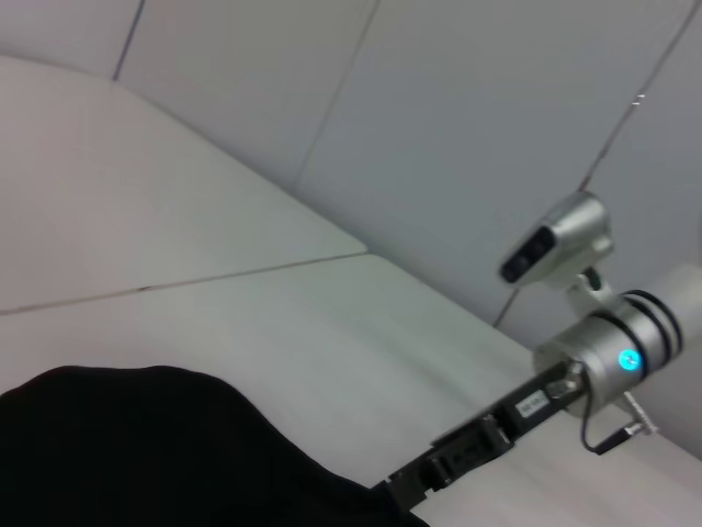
Query: So how far is pixel 160,417 from the shirt located at 132,461? Tell me briefly.
Result: Estimated: 0.04 metres.
Query: depth of pixel 19,276
Tell me briefly.
Result: Close to 0.49 metres.
Query: How much further from the camera does pixel 416,195 appear to be than pixel 194,326? Tell me briefly.
Result: Close to 0.39 metres.
Query: Tell me which of the shirt located at 132,461 and pixel 327,486 sits nearer to the lens. Answer in a sentence.
Result: The shirt located at 132,461 is the nearer one.
Query: Depth to pixel 316,368, please. Answer in a sentence.
Result: It's 0.56 metres away.
